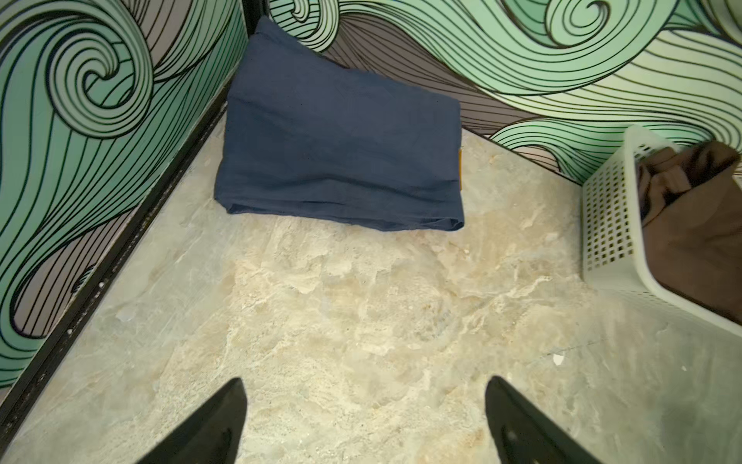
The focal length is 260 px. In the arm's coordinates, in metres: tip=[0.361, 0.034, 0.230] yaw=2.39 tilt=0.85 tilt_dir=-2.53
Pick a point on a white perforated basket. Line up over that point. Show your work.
White perforated basket: pixel (614, 261)
Where the gripper would land: (321, 353)
Gap right in the image ≈ 0.388 m
Gap up in the image ≈ 0.108 m
Image right, in the arm's axes = (cos(yaw), sin(yaw)) = (cos(2.39), sin(2.39)) = (-0.731, 0.683)
Image up, in the arm's axes = (-sin(yaw), cos(yaw)) = (-0.683, -0.731)
Move = gap right × image right + gap up × image up = 0.388 × (-0.731, 0.683) + 0.108 × (-0.683, -0.731) = (-0.357, 0.186) m
Target = tip + move = (0.361, 0.034) + (-0.357, 0.186) = (0.004, 0.220) m
Length of the move = √((-0.357)² + 0.186²) = 0.403 m
Lined up already (within 0.02 m)? 0.403 ≥ 0.02, so no
